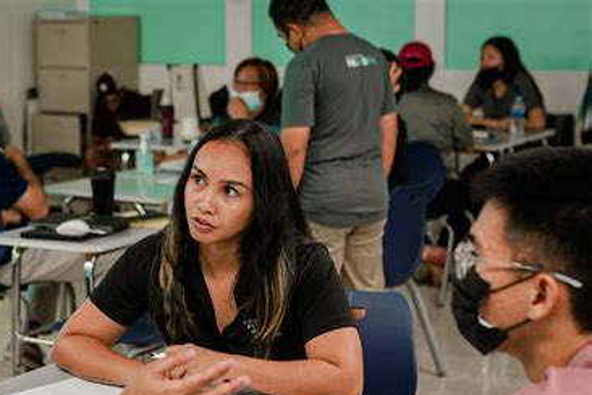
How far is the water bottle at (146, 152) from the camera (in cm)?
549.6
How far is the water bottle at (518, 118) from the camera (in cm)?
702.3
